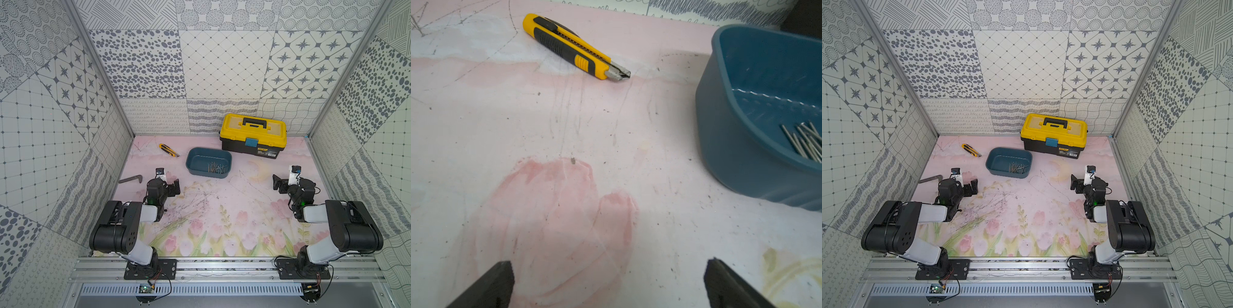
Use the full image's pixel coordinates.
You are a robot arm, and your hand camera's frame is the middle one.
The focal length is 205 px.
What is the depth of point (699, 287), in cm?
13.5
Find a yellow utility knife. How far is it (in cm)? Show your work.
Pixel: (573, 46)
Edge pixels: (568, 61), (582, 39)
Span in the image = √((582 - 568)² + (61 - 39)²) = 26 px
Physical span ≈ 3.0 cm
Depth = focal length · physical span / span in the image = 205 · 3.0 / 26 = 23.7 cm
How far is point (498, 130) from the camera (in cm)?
18.2
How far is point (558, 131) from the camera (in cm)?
19.0
